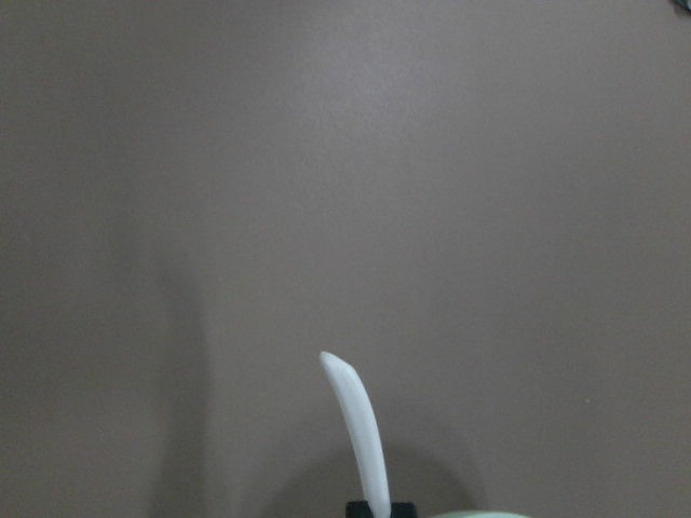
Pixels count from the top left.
### Which is the closer of the two, the spot at pixel (x=66, y=372) or the spot at pixel (x=625, y=459)?
A: the spot at pixel (x=66, y=372)
B: the spot at pixel (x=625, y=459)
A

### Estimate how far from the lens the spot at pixel (x=417, y=106) is.
A: 61.8 centimetres
B: 117.2 centimetres
C: 32.6 centimetres
C

### distance camera the spot at pixel (x=603, y=390)
A: 10.9 centimetres
B: 33.8 centimetres
C: 19.2 centimetres
B

### What is the range offset of the spot at pixel (x=552, y=311) behind the spot at pixel (x=103, y=310)?
A: 19.1 centimetres
B: 10.0 centimetres
C: 5.3 centimetres
D: 36.2 centimetres
B

### Let me know the depth of the spot at pixel (x=225, y=406).
A: 13.8 centimetres
B: 24.6 centimetres
C: 7.8 centimetres
D: 43.7 centimetres
B

